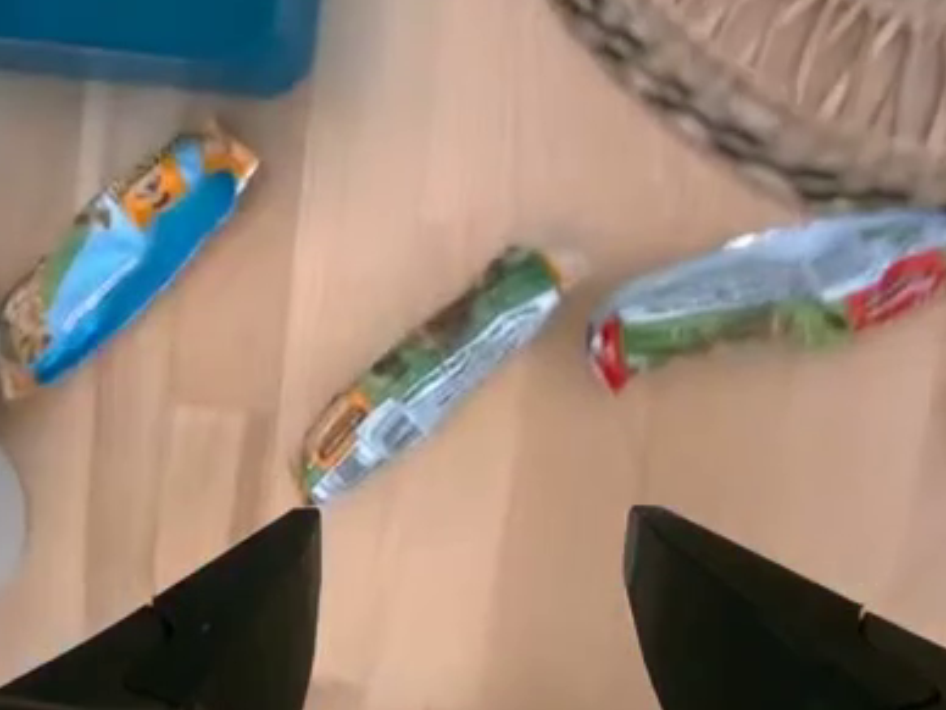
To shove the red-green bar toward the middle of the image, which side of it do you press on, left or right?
Right.
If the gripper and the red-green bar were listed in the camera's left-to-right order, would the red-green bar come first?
No.
